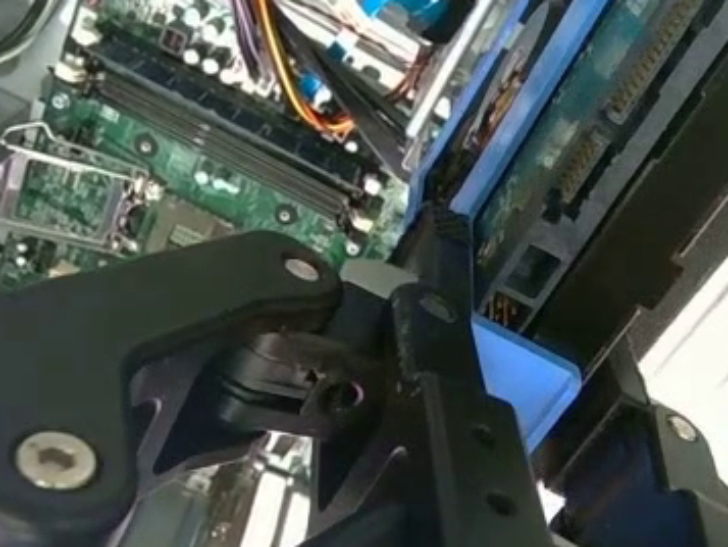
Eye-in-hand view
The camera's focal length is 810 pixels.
The range from the camera to pixel column 384, row 521 is 8.0 cm.
The range from the camera to pixel column 141, row 205 is 43.4 cm.
The range from the camera to pixel column 572, row 209 is 12.2 cm.
The range from the camera to pixel column 429, row 392 is 9.0 cm.
The range from the camera to pixel column 600, row 360 is 12.9 cm.
The range from the camera to pixel column 131, row 339 is 8.5 cm.
As the crow flies, pixel column 600, row 360 to pixel column 333, row 466 is 5.0 cm.
Pixel column 333, row 466 sits 10.7 cm from the camera.
